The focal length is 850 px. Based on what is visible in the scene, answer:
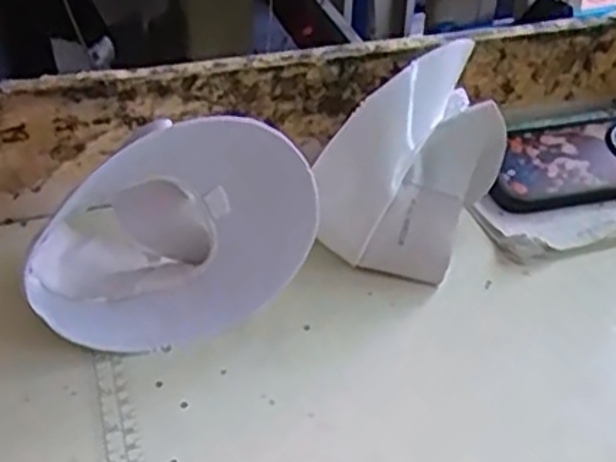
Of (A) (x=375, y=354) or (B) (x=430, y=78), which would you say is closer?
(A) (x=375, y=354)

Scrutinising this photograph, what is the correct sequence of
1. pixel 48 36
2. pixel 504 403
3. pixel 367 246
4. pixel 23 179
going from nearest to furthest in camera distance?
pixel 504 403
pixel 367 246
pixel 23 179
pixel 48 36

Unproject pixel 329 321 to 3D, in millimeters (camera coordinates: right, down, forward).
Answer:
(12, 52, 483)

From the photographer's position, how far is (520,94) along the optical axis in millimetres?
618

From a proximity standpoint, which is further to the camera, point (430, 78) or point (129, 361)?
point (430, 78)

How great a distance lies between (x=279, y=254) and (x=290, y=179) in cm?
4.4

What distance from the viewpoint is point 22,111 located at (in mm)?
513

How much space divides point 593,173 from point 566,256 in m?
0.083

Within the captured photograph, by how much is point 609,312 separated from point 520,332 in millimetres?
58

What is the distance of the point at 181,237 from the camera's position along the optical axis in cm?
49.7

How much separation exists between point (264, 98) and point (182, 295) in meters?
0.146

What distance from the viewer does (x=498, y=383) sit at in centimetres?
44.6

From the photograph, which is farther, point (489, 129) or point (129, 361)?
point (489, 129)

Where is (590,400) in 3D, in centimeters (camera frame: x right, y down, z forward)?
(14.9, 8.9, 44.2)

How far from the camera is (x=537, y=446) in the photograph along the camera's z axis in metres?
0.415

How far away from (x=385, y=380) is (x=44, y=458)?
174 millimetres

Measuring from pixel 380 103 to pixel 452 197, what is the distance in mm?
70

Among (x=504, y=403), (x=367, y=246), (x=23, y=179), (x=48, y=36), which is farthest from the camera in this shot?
(x=48, y=36)

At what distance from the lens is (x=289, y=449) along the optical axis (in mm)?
411

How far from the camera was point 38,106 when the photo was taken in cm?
51.4

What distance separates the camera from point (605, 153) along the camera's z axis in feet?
1.928

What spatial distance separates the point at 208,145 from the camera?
0.444 m

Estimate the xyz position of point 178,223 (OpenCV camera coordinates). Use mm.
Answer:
(-74, -5, 487)
